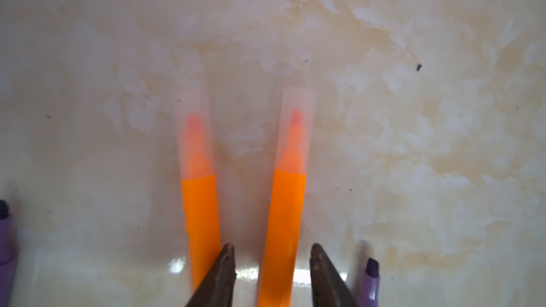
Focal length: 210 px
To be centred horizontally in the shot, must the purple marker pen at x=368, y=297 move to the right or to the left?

left

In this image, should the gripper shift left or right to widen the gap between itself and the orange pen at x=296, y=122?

left

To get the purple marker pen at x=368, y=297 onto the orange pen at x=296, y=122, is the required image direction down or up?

up

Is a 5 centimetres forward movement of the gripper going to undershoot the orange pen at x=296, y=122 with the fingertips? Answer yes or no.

no

